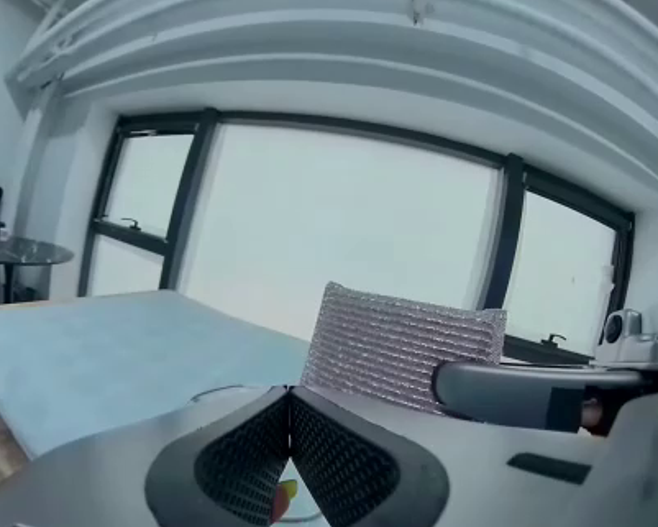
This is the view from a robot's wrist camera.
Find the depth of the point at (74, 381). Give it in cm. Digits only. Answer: 26.8
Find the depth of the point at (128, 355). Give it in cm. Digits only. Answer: 42.1
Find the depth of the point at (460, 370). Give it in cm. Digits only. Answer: 12.6
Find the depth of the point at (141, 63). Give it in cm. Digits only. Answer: 104.1
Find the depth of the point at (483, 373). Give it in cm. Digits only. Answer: 11.6
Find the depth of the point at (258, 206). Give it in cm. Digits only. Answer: 130.1
